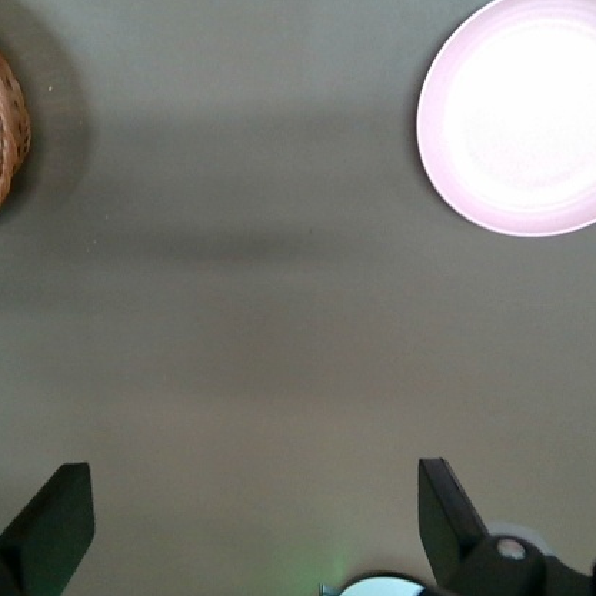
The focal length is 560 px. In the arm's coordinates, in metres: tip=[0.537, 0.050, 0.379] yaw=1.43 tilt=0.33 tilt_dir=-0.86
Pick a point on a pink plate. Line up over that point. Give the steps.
Pink plate: at (550, 102)
Where the gripper would land: (365, 191)
Error right in the picture: about 0.148 m
Error up in the picture: about 0.082 m
Picture right, in the arm's axes = (cos(yaw), sin(yaw)) = (cos(1.43), sin(1.43)) = (0.140, 0.990)
Picture up, in the arm's axes = (-sin(yaw), cos(yaw)) = (-0.990, 0.140)
Move = error right * picture right + error up * picture up = 0.148 * (0.140, 0.990) + 0.082 * (-0.990, 0.140) = (-0.060, 0.158) m
New position = tip + move = (0.537, 0.050) + (-0.060, 0.158) = (0.477, 0.208) m
Distance to move = sqrt((-0.060)^2 + 0.158^2) = 0.169 m
Already lined up (within 0.02 m)? 0.169 >= 0.02, so no
